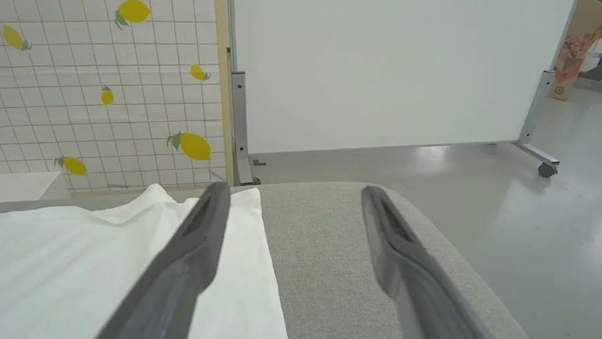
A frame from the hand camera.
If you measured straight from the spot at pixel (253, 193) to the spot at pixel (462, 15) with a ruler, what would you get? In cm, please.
101.5
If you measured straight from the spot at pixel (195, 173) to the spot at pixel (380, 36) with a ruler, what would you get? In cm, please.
72.4
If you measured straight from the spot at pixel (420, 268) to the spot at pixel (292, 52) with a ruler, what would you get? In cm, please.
102.8
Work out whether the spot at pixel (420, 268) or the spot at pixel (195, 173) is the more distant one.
spot at pixel (195, 173)
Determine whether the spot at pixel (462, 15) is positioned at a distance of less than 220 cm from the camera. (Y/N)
Y
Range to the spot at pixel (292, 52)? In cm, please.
103.5
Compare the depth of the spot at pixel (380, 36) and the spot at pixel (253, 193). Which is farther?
spot at pixel (380, 36)
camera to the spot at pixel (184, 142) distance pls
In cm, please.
92.5
